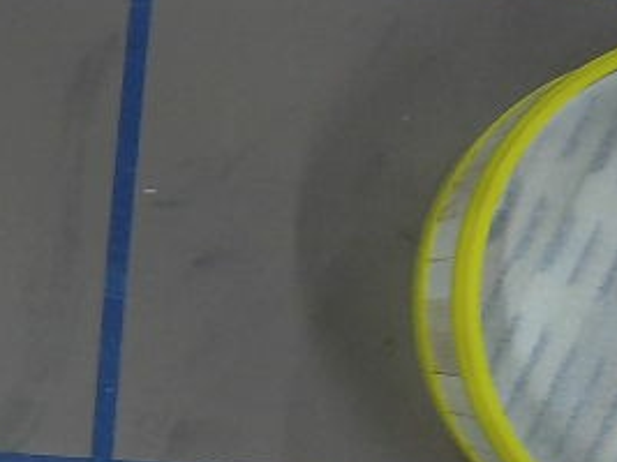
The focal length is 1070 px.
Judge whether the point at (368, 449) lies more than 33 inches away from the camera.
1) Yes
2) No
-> 2
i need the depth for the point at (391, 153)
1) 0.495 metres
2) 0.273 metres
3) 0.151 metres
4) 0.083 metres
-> 1
